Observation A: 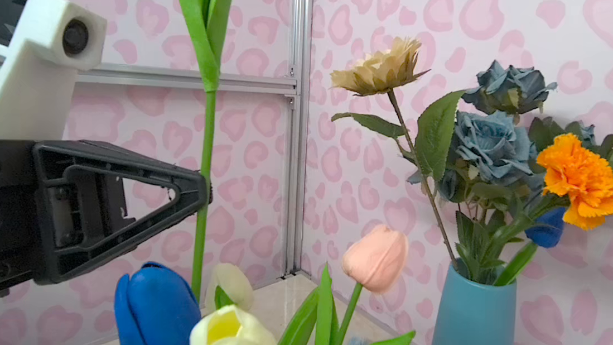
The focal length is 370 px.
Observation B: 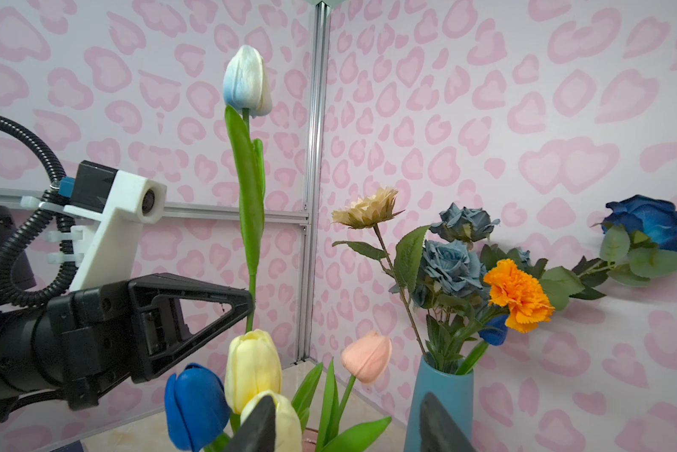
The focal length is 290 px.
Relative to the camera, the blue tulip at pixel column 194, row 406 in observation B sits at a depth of 16.3 cm.
